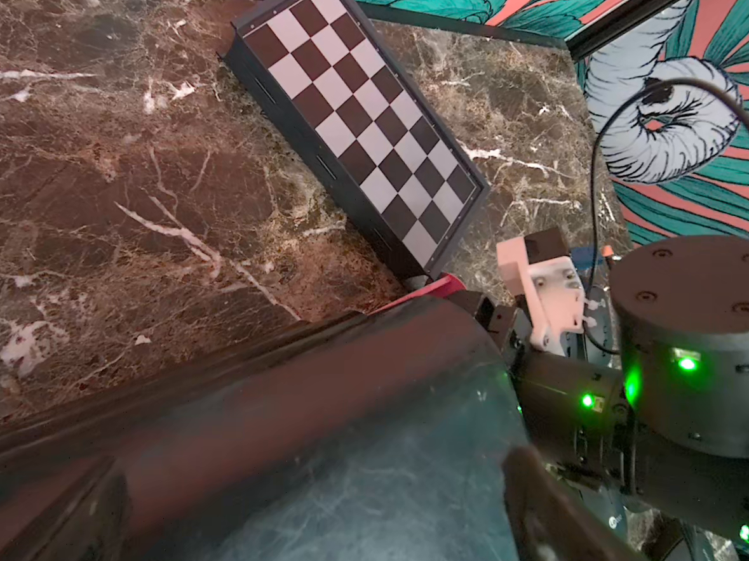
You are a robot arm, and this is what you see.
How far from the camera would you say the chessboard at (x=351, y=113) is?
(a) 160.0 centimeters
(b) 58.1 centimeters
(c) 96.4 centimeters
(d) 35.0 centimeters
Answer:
d
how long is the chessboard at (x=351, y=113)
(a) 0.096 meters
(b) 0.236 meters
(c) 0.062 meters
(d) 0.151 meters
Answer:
b
